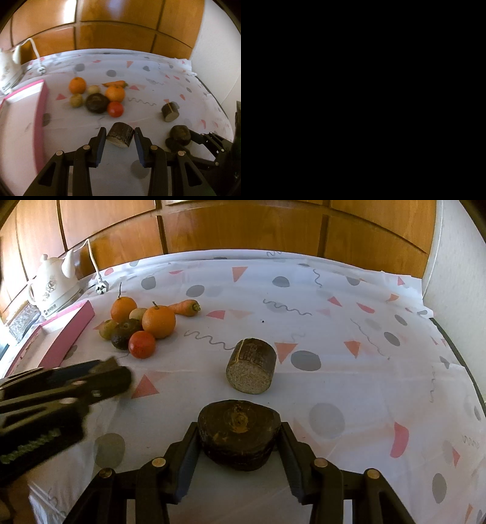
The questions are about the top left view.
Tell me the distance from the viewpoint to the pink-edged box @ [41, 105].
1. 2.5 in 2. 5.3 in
2
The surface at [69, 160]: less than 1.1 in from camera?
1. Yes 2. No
2
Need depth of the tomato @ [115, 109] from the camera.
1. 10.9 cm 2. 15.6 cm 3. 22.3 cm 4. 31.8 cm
2
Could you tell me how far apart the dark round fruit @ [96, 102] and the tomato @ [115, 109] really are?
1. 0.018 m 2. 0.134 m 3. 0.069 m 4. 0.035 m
4
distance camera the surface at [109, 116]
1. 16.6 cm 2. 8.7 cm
1
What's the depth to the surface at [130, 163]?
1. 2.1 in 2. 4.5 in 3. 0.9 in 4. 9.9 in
2
